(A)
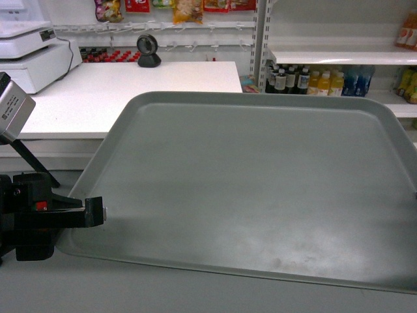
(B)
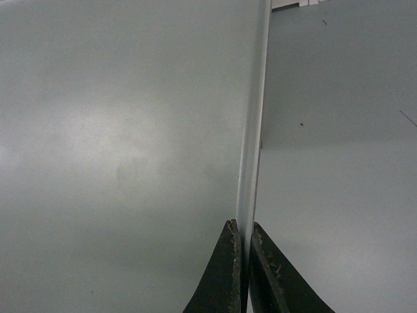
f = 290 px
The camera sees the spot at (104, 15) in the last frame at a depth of 16 centimetres.
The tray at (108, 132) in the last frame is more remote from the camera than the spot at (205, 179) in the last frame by 2 centimetres.
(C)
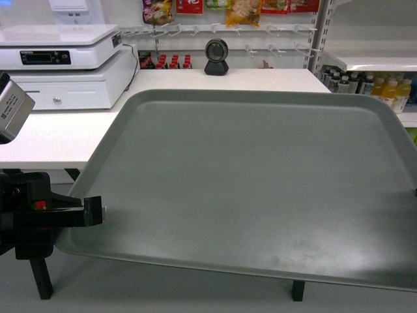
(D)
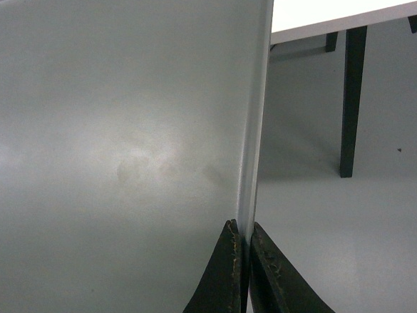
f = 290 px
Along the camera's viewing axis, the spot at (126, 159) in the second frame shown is 13 centimetres out.
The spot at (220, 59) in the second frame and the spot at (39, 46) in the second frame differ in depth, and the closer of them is the spot at (220, 59) in the second frame.
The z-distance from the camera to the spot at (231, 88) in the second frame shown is 12 centimetres.
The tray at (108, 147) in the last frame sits 13 centimetres from the camera.
